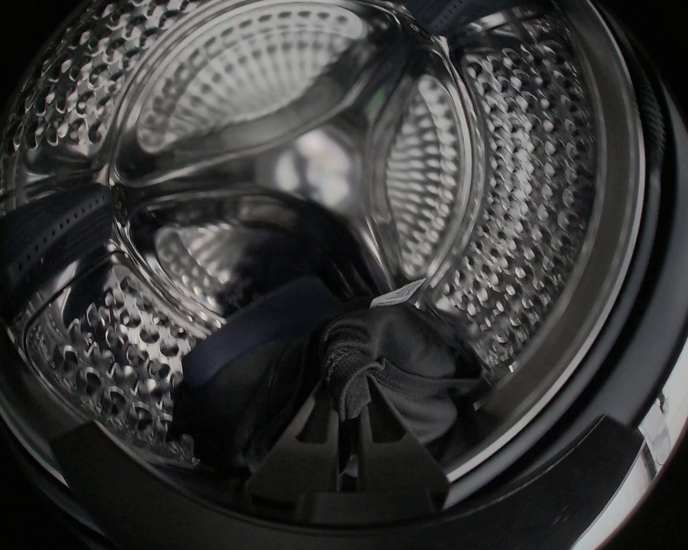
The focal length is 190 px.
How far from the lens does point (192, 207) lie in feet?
0.515

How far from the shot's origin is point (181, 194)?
5.81 inches

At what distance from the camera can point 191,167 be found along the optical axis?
0.138 m

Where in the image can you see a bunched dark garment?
(408, 358)

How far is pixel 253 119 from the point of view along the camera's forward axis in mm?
130

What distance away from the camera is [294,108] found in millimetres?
133

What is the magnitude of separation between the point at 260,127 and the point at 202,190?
86mm

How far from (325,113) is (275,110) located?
0.047 meters

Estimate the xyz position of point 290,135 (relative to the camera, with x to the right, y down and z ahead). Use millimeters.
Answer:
(-50, -128, 143)

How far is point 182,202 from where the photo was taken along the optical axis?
152mm

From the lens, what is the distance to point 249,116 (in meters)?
0.128

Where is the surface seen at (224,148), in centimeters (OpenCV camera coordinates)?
(-11.4, -12.0, 13.7)

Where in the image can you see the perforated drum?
[531, 178]

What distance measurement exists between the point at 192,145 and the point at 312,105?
0.125m

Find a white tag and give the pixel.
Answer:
[396, 295]

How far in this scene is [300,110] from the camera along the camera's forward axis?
0.134 m
